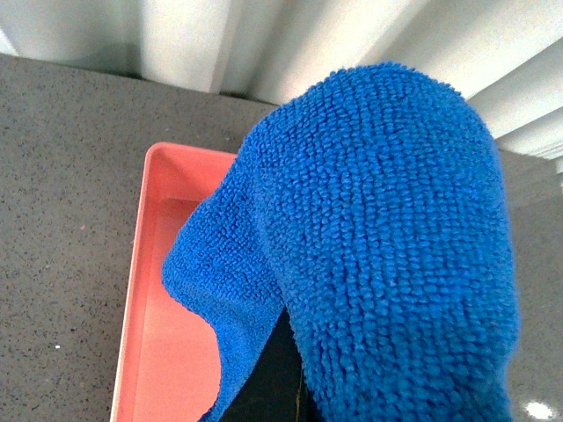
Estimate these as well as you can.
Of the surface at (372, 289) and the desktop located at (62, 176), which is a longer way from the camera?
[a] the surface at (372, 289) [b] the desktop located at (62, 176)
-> b
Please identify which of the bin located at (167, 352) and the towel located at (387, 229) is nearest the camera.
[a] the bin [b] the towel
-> b
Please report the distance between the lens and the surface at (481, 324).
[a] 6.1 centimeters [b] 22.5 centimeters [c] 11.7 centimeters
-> a
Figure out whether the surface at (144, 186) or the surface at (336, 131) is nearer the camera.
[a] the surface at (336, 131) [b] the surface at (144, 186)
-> a
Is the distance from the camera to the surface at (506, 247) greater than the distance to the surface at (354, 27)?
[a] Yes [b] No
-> b
